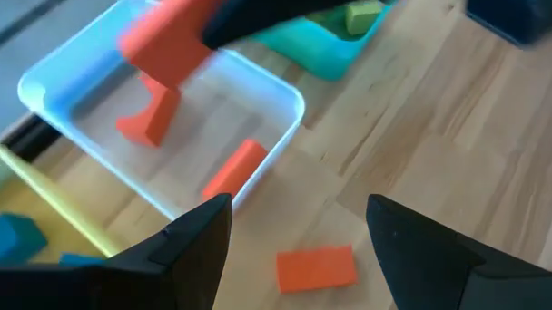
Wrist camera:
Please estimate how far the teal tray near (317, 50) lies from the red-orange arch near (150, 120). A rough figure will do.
16cm
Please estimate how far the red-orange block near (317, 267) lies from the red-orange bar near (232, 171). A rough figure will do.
10cm
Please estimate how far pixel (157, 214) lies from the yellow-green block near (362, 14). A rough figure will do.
28cm
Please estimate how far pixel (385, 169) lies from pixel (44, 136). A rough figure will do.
31cm
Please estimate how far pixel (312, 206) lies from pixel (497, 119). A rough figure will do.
21cm
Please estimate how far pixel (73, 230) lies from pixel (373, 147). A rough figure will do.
27cm
